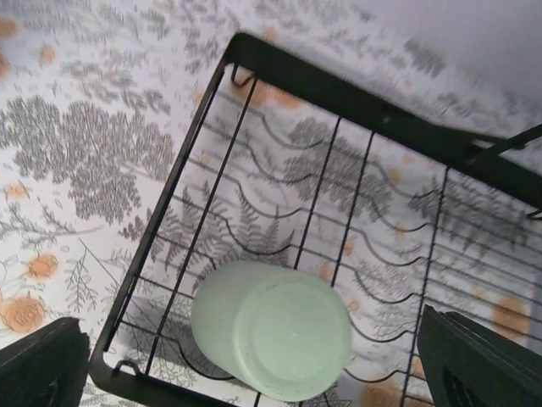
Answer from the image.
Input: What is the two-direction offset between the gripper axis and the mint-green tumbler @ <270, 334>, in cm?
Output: right 0.4, then down 5.5
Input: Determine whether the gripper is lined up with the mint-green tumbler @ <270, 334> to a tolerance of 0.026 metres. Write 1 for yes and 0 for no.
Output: 0
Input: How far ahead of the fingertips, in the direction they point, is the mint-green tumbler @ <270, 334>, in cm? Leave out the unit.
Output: 5.6
